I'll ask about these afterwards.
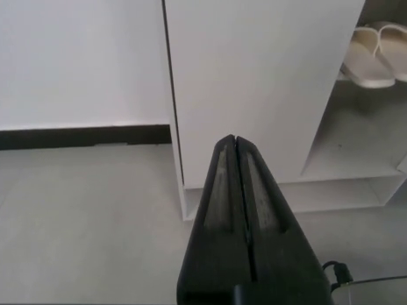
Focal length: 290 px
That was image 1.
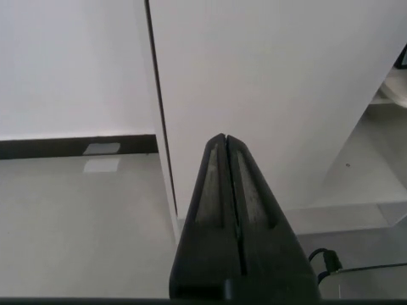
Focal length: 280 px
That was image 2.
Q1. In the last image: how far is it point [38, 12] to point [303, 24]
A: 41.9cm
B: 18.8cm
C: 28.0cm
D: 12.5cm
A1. A

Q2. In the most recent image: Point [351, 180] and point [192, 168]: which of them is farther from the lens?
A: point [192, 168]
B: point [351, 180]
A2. B

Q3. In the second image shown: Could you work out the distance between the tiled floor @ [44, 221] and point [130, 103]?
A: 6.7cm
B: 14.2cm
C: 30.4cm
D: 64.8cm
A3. C

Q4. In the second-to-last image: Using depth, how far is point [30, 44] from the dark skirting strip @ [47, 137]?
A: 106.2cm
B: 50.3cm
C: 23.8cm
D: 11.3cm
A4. C

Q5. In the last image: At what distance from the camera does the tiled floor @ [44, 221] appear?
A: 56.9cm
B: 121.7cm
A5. A

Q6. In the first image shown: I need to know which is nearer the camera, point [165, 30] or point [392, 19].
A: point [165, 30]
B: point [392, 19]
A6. A

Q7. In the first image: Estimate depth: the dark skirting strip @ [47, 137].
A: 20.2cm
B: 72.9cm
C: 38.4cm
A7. B

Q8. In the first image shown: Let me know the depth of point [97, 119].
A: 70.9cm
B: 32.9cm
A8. A

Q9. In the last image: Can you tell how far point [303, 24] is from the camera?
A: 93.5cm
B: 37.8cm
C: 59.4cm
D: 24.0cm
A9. D

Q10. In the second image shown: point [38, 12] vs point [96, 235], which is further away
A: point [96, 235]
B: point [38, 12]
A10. A

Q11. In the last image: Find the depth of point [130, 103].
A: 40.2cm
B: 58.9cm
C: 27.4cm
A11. B

